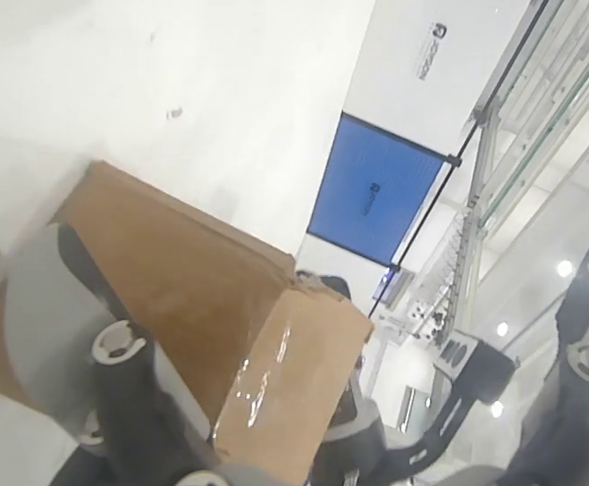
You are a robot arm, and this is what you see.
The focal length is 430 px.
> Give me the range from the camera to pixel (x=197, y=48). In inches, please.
7.6in
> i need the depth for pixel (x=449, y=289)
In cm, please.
645.8cm
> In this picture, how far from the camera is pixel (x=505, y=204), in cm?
597.4cm
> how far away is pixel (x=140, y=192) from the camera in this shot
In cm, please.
15.5cm
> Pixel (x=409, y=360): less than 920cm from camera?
yes
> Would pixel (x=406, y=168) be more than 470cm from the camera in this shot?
no
